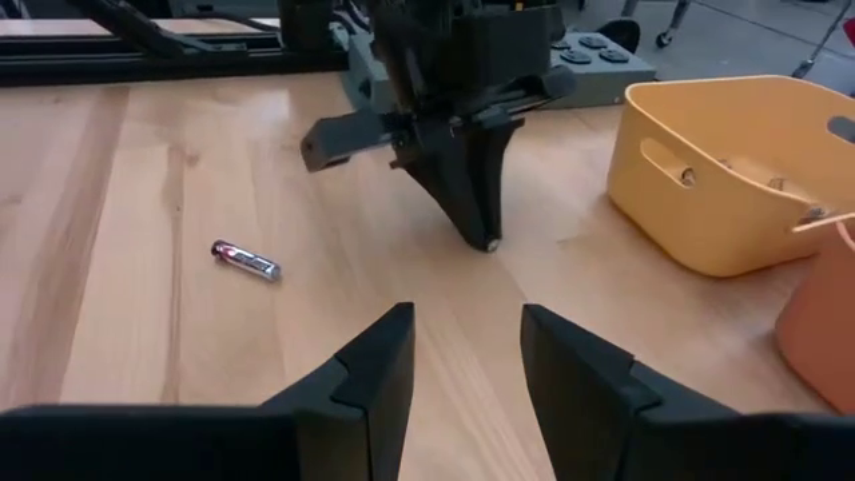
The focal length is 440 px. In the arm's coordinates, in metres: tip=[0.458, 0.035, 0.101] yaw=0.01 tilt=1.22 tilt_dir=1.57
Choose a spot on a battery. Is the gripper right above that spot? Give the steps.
Battery: at (235, 255)
Where the gripper would land: (446, 479)
Gap right in the image ~ -0.118 m
Gap up in the image ~ 0.110 m
Image right, in the arm's axes = (cos(yaw), sin(yaw)) = (cos(0.01), sin(0.01)) = (1.000, 0.010)
Image up, in the arm's axes = (-sin(yaw), cos(yaw)) = (-0.010, 1.000)
Move = gap right * image right + gap up * image up = -0.118 * (1.000, 0.010) + 0.110 * (-0.010, 1.000) = (-0.119, 0.109) m
New position = tip + move = (0.458, 0.035) + (-0.119, 0.109) = (0.339, 0.144) m
Length of the move = sqrt((-0.119)**2 + 0.109**2) = 0.161 m
Lined up (within 0.02 m)? 0.161 >= 0.02, so no
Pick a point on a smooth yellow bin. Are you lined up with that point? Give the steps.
Smooth yellow bin: at (731, 173)
Where the gripper would land: (446, 479)
Gap right in the image ~ 0.152 m
Gap up in the image ~ 0.129 m
Image right, in the arm's axes = (cos(yaw), sin(yaw)) = (cos(0.01), sin(0.01)) = (1.000, 0.010)
Image up, in the arm's axes = (-sin(yaw), cos(yaw)) = (-0.010, 1.000)
Move = gap right * image right + gap up * image up = 0.152 * (1.000, 0.010) + 0.129 * (-0.010, 1.000) = (0.151, 0.131) m
New position = tip + move = (0.458, 0.035) + (0.151, 0.131) = (0.609, 0.166) m
Length of the move = sqrt(0.151**2 + 0.131**2) = 0.200 m
Lined up (within 0.02 m)? 0.200 >= 0.02, so no
